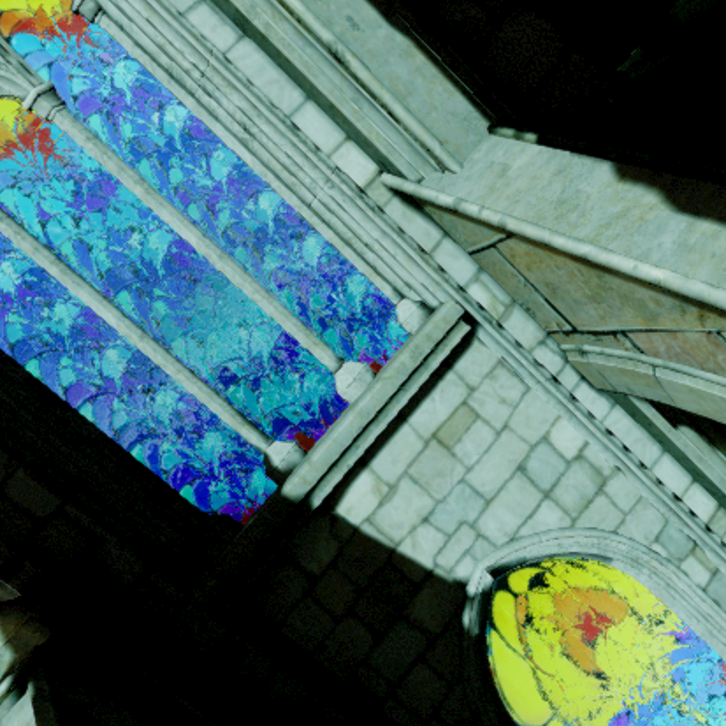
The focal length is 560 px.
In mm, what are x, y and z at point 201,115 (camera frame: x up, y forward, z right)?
(1877, 4224, -1208)

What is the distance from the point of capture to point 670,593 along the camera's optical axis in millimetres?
4774

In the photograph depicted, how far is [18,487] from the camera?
12.4 feet

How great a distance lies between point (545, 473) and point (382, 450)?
4.51 feet

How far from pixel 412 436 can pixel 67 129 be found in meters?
3.37

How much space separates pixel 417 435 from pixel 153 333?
18.6 ft

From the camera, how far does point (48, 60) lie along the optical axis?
28.5 feet

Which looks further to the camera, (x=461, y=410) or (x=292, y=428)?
(x=292, y=428)

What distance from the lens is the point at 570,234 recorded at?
2.97 metres

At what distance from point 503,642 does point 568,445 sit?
971 cm

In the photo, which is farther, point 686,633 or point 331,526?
point 686,633

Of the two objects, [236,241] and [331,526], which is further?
[236,241]

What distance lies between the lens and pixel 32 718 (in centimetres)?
307

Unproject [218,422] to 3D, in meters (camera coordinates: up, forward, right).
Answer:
(-0.48, 4.75, -1.17)

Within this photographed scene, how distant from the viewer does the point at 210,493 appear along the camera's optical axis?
6904mm

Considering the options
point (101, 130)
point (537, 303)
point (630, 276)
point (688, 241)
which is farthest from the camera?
point (101, 130)

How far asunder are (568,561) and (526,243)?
39.4 ft

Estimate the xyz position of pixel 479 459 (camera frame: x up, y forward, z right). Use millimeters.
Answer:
(-757, 4448, 931)

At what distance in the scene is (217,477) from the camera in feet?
25.4

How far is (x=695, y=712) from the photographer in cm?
928

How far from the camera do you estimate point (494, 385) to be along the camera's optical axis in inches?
175

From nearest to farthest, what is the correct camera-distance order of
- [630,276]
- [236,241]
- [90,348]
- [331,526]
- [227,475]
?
[630,276]
[331,526]
[90,348]
[227,475]
[236,241]

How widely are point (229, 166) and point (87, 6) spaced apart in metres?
6.08
